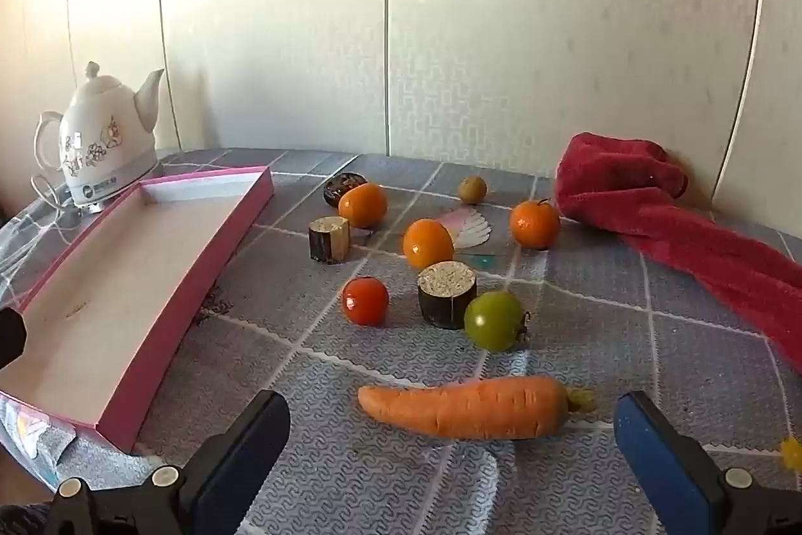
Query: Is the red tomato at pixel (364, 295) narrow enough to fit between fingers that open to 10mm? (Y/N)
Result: N
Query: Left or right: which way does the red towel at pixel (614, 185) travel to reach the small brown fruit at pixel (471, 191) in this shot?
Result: left
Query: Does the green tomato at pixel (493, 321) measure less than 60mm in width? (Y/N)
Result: Y
